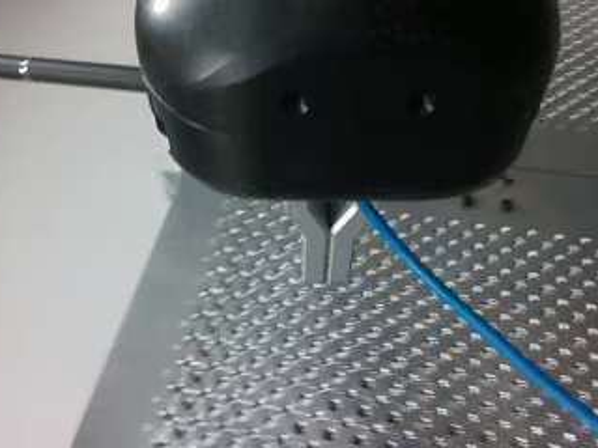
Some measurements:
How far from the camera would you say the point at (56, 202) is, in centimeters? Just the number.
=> 139.1
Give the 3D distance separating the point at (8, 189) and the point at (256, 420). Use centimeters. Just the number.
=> 127.9
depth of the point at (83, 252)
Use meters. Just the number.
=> 1.290
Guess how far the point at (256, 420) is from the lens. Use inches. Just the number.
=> 15.1
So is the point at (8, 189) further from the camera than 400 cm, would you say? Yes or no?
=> No
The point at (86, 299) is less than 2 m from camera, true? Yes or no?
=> Yes
